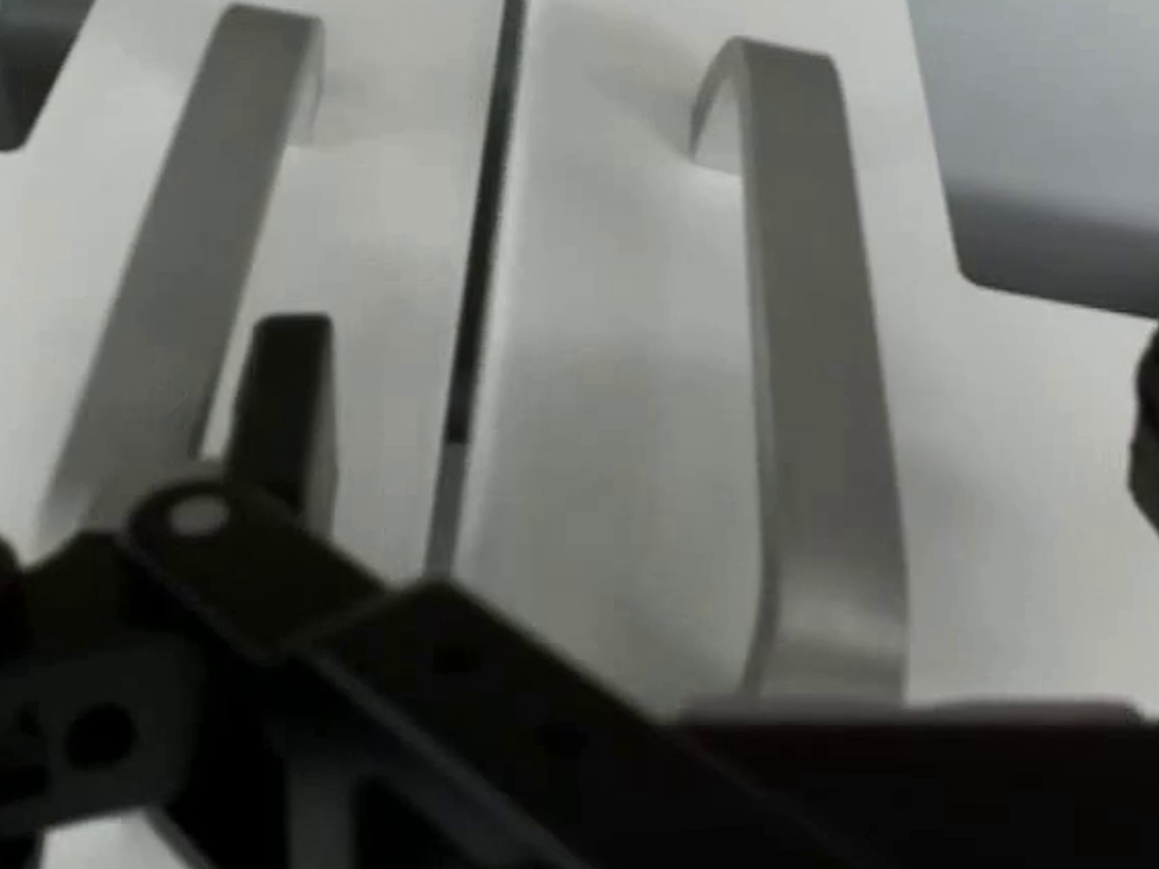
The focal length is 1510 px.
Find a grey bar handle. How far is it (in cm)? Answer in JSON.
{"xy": [144, 407], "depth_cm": 15.7}
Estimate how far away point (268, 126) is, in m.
0.191
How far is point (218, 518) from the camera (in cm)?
11.4
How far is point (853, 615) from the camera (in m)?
0.144
